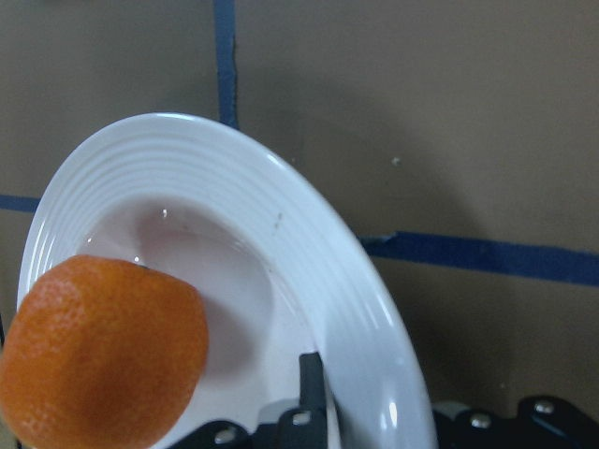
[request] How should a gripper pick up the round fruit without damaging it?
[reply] Close slowly around its sides with gentle, even pressure so it is held firmly without being squashed.
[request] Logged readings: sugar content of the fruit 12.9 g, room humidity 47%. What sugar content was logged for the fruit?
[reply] 12.9 g
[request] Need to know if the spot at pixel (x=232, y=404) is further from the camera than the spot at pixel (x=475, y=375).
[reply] Yes.
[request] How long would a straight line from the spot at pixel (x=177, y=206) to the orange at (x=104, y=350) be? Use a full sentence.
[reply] As the crow flies, the spot at pixel (x=177, y=206) to the orange at (x=104, y=350) is 0.057 m.
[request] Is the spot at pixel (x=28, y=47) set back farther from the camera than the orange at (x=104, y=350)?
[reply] Yes.
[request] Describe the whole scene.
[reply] An orange-coloured fruit sits in a white dish with a ridged rim, on a brownish-grey surface marked with strips of blue tape. Dark gripper parts with metal screws reach in along the bottom edge, and one of them overlaps the dish.
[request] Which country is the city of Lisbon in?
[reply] Lisbon is in Portugal.
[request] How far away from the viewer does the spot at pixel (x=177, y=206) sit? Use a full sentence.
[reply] Measured from the camera, the spot at pixel (x=177, y=206) is 0.164 m away.
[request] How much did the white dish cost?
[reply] I can't tell what the dish cost from a photo.
